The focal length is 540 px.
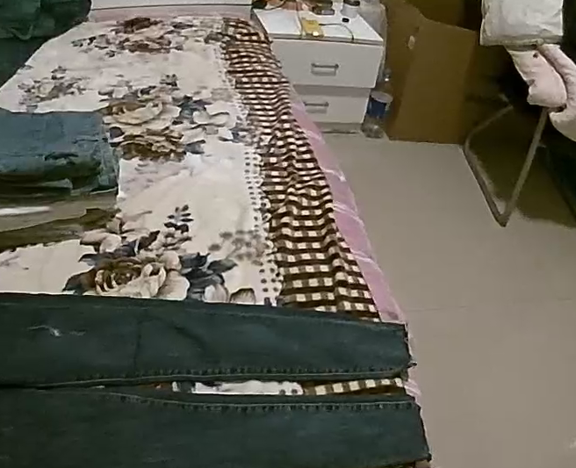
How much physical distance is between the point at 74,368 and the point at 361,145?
1690 millimetres

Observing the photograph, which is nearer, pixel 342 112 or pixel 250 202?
pixel 250 202

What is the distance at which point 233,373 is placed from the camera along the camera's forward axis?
794mm

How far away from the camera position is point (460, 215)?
200.9 cm

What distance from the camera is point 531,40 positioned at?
166.4 centimetres

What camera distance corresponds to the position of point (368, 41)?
195.5cm

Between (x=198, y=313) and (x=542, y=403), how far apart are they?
3.856 feet

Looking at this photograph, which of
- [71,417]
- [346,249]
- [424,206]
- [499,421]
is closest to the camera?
[71,417]

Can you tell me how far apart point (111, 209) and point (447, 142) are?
5.727ft

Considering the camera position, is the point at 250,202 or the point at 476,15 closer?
the point at 250,202

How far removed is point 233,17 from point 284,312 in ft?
4.390

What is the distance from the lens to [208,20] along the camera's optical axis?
69.92 inches

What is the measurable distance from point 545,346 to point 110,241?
4.649 ft

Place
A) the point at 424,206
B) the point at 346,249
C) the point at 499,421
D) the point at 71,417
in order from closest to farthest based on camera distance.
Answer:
1. the point at 71,417
2. the point at 346,249
3. the point at 499,421
4. the point at 424,206

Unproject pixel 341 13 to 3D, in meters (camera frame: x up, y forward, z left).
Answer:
(0.902, 2.079, -0.249)

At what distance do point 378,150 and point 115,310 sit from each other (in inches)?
62.41

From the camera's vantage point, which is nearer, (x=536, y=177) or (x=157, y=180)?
(x=157, y=180)

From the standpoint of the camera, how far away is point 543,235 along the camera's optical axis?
6.692 ft

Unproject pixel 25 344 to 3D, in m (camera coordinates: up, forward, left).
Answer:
(-0.168, 0.754, 0.407)

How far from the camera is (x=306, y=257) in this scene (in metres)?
0.990

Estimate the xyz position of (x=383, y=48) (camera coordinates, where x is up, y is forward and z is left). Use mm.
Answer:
(714, 1977, -388)

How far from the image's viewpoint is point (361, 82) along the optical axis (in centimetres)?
206.6

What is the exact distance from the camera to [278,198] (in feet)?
3.610
